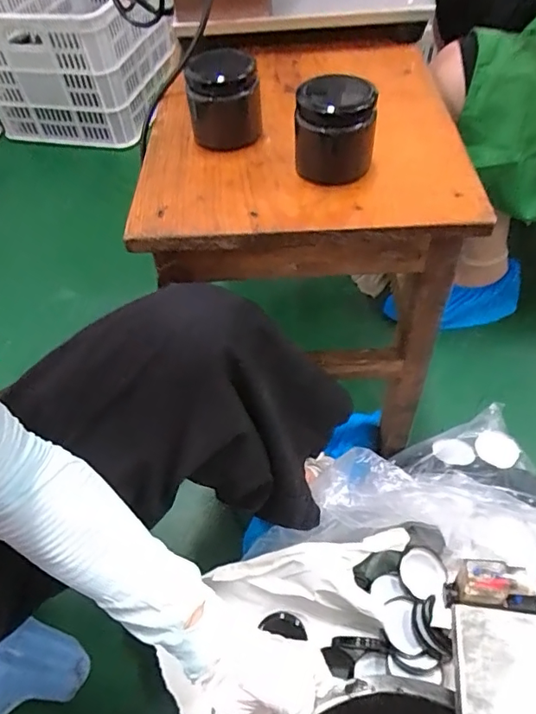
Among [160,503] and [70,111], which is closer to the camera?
[160,503]

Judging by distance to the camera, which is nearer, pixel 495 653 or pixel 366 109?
pixel 495 653

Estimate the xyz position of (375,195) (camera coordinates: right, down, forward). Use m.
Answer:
(0.089, -0.134, 0.420)

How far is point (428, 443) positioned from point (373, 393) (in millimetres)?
187

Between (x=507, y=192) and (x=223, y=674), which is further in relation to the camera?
(x=507, y=192)

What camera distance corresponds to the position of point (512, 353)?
0.920 m

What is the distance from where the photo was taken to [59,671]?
575 millimetres

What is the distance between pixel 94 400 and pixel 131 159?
112.1 centimetres

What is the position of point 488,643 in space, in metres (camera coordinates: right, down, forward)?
(0.153, 0.198, 0.350)

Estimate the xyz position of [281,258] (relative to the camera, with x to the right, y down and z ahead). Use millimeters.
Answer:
(12, -85, 437)

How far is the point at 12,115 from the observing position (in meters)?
1.371

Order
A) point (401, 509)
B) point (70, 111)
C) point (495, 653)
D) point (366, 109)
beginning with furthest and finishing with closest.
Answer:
1. point (70, 111)
2. point (401, 509)
3. point (366, 109)
4. point (495, 653)

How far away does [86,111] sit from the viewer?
131.2cm

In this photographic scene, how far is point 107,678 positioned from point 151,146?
62.7 centimetres

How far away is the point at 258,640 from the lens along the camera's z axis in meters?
0.386

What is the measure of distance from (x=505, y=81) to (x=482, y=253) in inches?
12.07

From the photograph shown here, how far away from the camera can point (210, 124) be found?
1.554ft

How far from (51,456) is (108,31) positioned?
1171 millimetres

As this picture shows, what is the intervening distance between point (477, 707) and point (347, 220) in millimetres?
352

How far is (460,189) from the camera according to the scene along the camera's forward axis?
0.418 m

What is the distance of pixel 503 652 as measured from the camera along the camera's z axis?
347 mm

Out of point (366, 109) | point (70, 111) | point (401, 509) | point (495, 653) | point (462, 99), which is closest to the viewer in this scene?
point (495, 653)

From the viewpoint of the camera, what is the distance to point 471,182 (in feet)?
1.389
